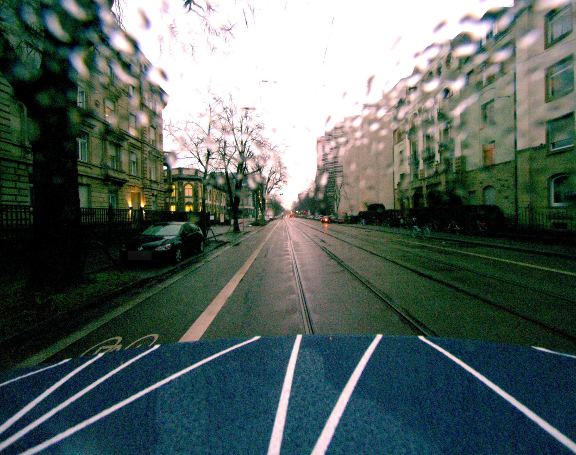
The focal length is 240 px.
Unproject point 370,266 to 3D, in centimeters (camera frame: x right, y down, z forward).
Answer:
(263, 122, 740)

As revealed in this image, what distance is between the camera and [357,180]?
6373 cm

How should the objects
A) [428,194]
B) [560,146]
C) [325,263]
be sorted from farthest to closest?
1. [428,194]
2. [560,146]
3. [325,263]

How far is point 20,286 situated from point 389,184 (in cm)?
4479

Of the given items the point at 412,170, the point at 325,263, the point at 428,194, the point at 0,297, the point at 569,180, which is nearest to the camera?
the point at 0,297

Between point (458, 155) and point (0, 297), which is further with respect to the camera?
point (458, 155)

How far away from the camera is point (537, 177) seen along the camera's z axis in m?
15.3

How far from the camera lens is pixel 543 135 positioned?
14768 millimetres

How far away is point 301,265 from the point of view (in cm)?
771

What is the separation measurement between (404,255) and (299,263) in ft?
14.3

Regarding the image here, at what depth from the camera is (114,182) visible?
21010mm

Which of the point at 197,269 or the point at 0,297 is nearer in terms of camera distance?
the point at 0,297

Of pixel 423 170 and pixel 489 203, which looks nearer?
pixel 489 203

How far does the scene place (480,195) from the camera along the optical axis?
65.8 ft

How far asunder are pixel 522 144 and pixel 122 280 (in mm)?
24218

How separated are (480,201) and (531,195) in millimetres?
4531

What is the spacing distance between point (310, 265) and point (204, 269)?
3.59m

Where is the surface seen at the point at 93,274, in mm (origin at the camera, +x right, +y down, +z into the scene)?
(-5742, 1367, 7438)

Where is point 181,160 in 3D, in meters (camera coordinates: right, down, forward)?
(-5.85, -3.71, 13.33)

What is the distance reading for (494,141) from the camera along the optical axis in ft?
60.5

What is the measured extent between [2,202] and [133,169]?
488 inches

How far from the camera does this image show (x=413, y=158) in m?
30.0

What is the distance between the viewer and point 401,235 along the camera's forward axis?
17241 mm
